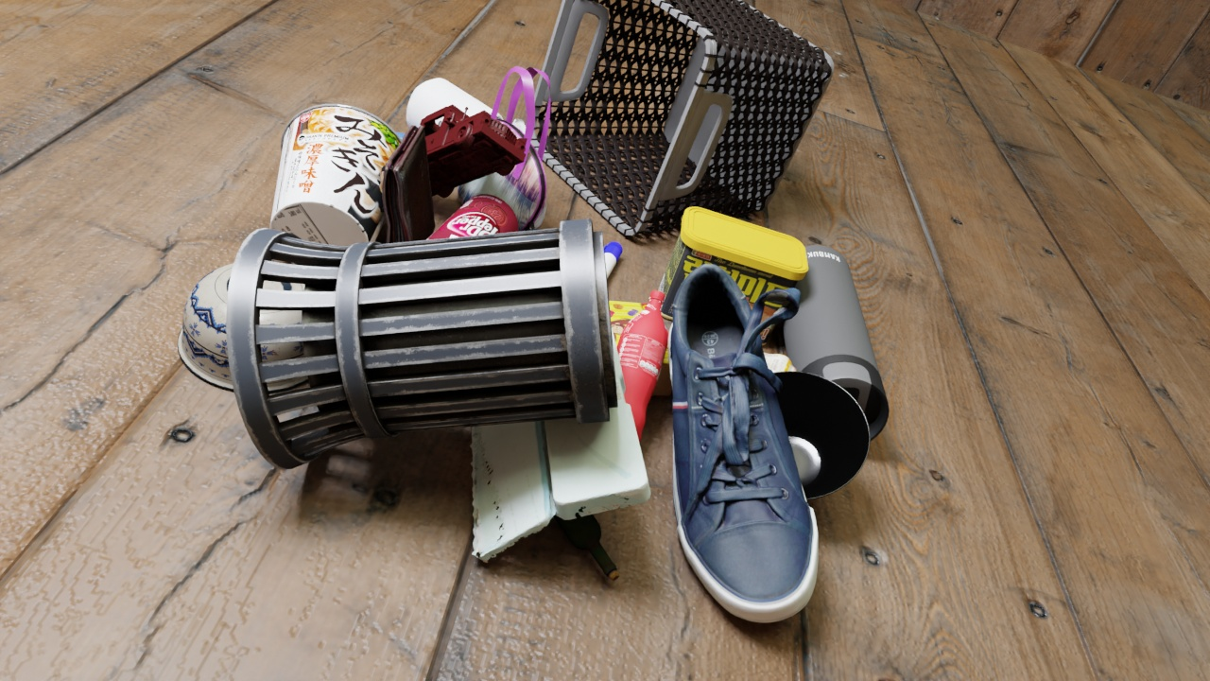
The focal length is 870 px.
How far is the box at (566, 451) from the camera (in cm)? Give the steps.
Opposite edges: (617, 352), (474, 555)
Actual span parallel to the image plane: about 18.7 cm
Span in pixels = sqrt((617 - 474)^2 + (555 - 352)^2) = 248 px
Depth = focal length * actual span / span in pixels = 870 * 18.7 / 248 = 65.6 cm
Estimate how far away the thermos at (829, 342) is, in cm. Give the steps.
Opposite edges: (816, 244), (871, 439)
Actual span parallel to the image plane: about 20.5 cm
Span in pixels = sqrt((871 - 816)^2 + (439 - 244)^2) = 203 px
Depth = focal length * actual span / span in pixels = 870 * 20.5 / 203 = 87.9 cm
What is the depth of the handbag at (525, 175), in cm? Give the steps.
Opposite edges: (521, 67), (466, 201)
Actual span parallel to the image plane: about 15.4 cm
Span in pixels = sqrt((521 - 466)^2 + (201 - 67)^2) = 145 px
Depth = focal length * actual span / span in pixels = 870 * 15.4 / 145 = 92.4 cm
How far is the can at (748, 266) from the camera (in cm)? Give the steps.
Opposite edges: (666, 269), (808, 268)
Actual span parallel to the image plane: about 14.8 cm
Span in pixels = sqrt((808 - 666)^2 + (269 - 268)^2) = 142 px
Depth = focal length * actual span / span in pixels = 870 * 14.8 / 142 = 90.7 cm
